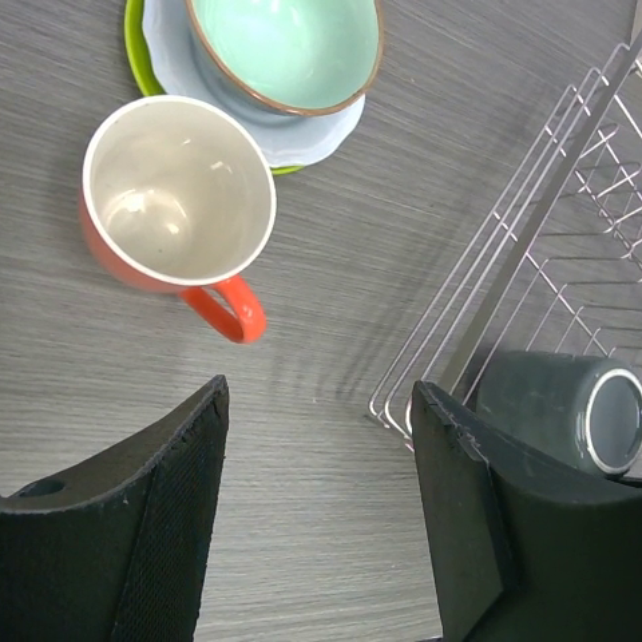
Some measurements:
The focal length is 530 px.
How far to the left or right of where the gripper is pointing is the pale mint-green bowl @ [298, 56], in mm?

19 mm left.

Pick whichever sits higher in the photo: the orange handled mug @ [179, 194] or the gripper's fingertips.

The orange handled mug @ [179, 194].

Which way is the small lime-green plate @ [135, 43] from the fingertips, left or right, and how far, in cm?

10.9 cm left.

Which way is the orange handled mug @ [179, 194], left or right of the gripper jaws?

Left.

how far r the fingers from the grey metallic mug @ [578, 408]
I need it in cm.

About 25.6 cm.

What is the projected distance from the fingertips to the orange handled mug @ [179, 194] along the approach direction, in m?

About 0.178 m.

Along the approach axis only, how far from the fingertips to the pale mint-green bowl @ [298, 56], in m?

About 0.273 m.

